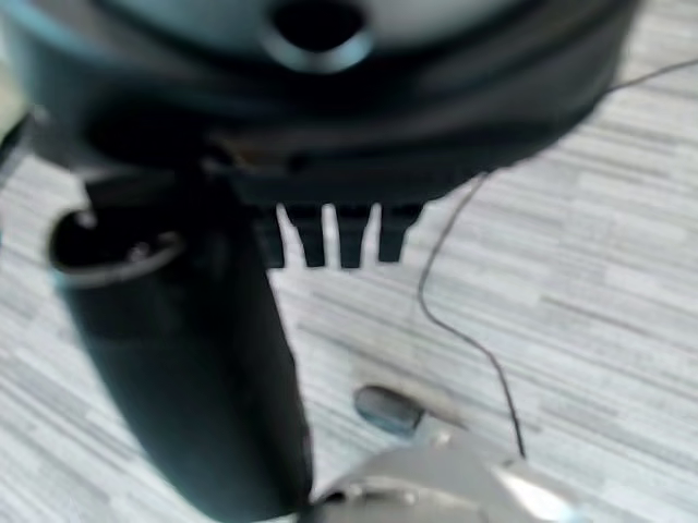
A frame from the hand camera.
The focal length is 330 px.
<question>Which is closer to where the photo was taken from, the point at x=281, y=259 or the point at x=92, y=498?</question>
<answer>point at x=281, y=259</answer>
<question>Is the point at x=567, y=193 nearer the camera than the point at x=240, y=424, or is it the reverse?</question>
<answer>point at x=240, y=424</answer>
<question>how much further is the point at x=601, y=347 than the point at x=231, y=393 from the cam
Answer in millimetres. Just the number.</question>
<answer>456</answer>
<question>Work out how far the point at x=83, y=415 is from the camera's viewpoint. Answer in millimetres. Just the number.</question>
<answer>698</answer>
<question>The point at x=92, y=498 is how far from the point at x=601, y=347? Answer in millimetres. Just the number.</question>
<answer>980</answer>
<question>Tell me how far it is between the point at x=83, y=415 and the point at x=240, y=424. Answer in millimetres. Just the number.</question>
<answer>850</answer>
